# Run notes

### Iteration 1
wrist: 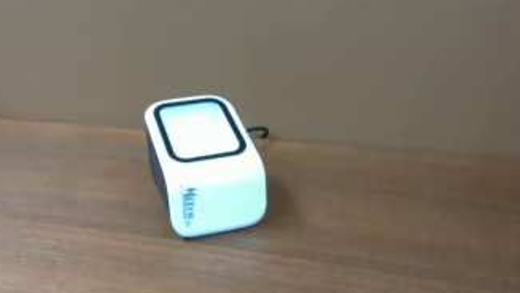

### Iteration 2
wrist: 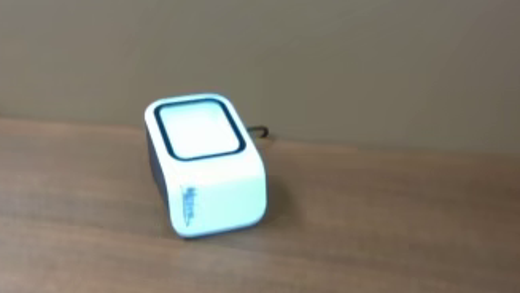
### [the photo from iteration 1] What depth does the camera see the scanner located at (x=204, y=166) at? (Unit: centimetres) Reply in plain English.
Its depth is about 44.3 centimeters.


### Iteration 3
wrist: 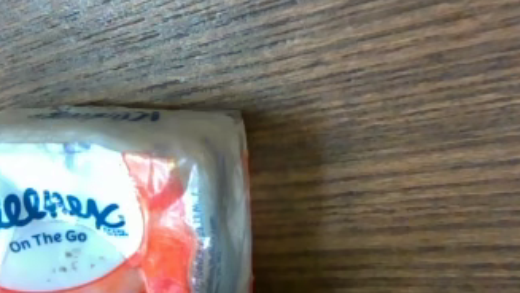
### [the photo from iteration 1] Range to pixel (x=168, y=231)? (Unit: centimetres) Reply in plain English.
45.9 centimeters, roughly.

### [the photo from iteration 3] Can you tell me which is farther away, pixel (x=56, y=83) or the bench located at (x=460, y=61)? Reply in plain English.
Pixel (x=56, y=83) is further.

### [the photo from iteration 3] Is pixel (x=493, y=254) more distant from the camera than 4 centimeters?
yes

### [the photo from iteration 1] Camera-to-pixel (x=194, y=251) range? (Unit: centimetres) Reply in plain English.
That's 43.5 centimeters.

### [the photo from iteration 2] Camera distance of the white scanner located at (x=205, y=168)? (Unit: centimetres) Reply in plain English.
44.1 centimeters or so.

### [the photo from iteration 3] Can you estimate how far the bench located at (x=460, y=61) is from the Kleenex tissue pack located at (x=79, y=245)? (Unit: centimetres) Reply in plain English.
About 6.3 centimeters apart.

